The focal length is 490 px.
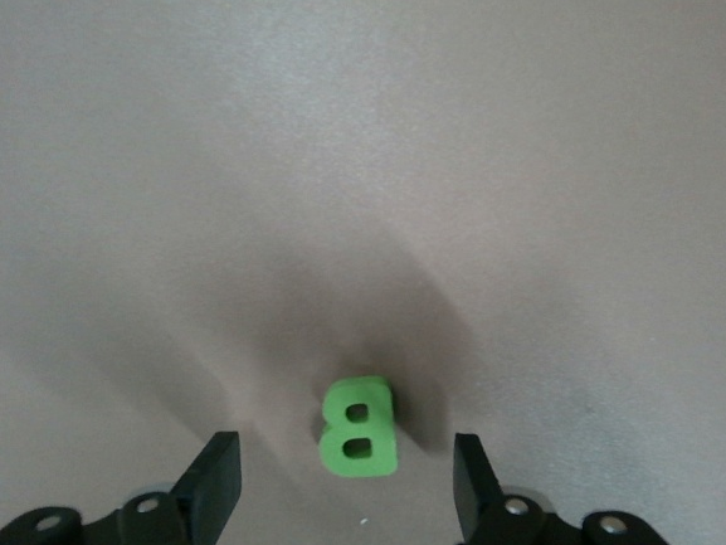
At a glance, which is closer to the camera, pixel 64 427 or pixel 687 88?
pixel 687 88

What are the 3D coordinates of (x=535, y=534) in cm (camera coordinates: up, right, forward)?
(-5.5, 3.6, 10.0)

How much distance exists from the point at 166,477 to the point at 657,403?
0.169 meters

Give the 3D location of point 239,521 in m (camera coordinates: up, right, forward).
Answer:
(-0.088, -0.043, 0.169)

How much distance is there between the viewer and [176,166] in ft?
0.519

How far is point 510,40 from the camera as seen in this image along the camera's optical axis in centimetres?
14.9

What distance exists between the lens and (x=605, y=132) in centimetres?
15.0

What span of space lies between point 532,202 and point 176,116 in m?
0.116

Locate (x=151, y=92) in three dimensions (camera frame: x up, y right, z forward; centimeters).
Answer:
(5.7, -6.7, 15.6)

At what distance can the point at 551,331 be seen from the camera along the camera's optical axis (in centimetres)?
15.7

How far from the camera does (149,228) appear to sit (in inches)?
6.32

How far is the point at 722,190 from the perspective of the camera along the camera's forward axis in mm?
150

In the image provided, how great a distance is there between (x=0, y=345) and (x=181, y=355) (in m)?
0.062

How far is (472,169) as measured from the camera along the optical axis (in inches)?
6.04

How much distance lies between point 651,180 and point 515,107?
0.160 feet

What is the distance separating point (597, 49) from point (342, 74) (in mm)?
78

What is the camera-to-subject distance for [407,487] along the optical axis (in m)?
0.165

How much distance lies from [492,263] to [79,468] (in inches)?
6.24

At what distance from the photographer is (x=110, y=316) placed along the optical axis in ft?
0.538
